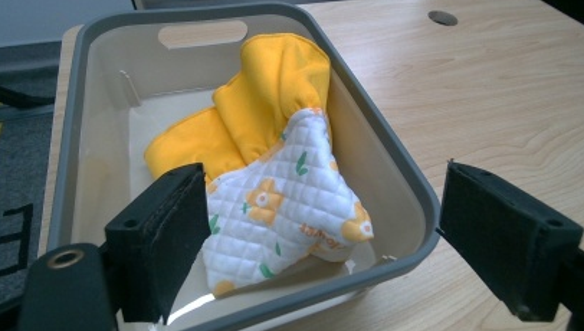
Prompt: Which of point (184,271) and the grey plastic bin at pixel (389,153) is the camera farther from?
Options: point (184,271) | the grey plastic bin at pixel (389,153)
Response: the grey plastic bin at pixel (389,153)

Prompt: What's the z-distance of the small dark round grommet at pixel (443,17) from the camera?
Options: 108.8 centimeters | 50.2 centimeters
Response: 50.2 centimeters

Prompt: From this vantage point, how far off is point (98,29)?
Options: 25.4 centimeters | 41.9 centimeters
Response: 25.4 centimeters

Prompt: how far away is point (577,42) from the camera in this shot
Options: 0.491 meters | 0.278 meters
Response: 0.491 meters

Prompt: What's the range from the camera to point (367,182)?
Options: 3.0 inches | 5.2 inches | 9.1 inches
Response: 9.1 inches

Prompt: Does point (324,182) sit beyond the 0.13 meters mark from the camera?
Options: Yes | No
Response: Yes

